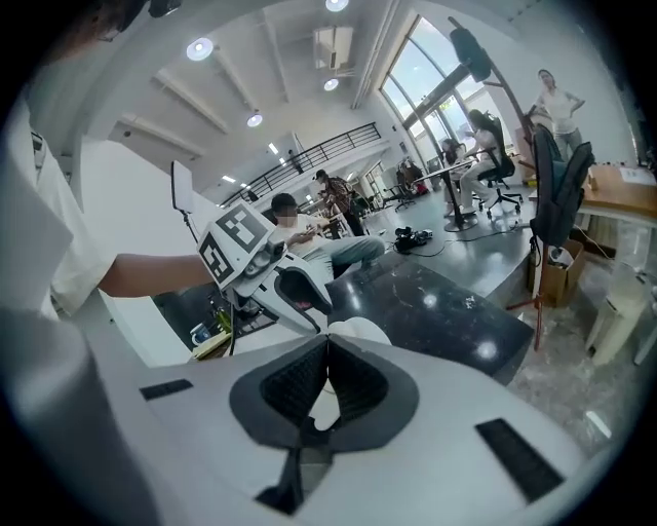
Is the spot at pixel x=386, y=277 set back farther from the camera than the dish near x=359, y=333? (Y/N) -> Y.
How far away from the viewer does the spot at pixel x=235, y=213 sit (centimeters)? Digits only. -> 16.5
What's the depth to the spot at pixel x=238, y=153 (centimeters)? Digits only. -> 478.3
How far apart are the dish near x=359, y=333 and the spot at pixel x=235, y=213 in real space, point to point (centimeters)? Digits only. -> 21.7
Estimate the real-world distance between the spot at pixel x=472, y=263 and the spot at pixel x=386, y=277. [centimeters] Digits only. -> 116.2
